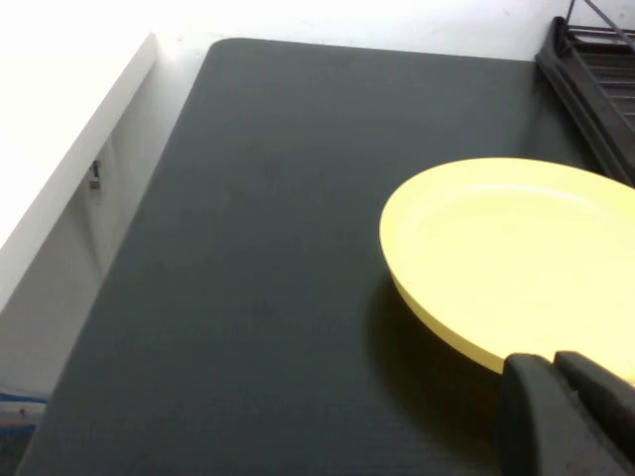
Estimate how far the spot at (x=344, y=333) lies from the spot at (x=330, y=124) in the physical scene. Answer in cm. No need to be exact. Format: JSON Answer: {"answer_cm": 23}
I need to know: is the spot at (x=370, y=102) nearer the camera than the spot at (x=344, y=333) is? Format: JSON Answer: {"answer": false}
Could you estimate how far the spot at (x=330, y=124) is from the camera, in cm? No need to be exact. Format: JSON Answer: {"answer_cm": 49}
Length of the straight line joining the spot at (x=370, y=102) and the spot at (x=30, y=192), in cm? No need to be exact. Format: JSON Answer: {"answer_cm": 28}
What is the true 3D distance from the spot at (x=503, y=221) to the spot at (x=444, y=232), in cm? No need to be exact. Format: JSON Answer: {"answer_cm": 4}
